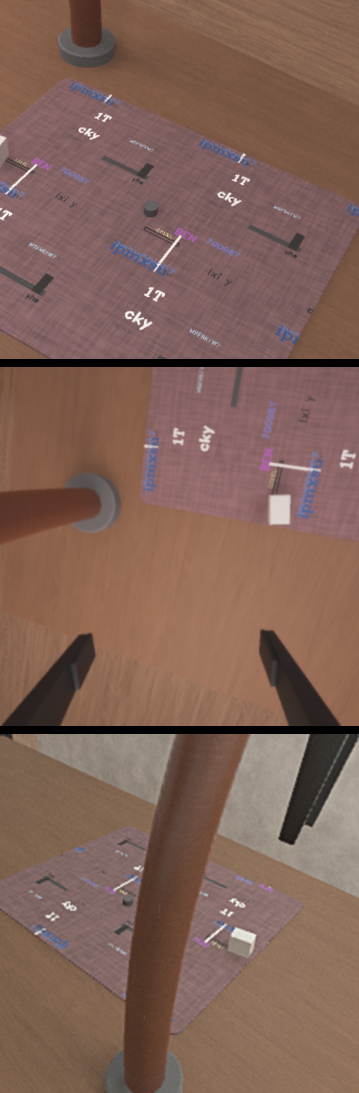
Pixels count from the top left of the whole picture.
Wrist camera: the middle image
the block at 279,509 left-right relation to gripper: Right.
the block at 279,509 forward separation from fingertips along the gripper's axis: 8.4 in.
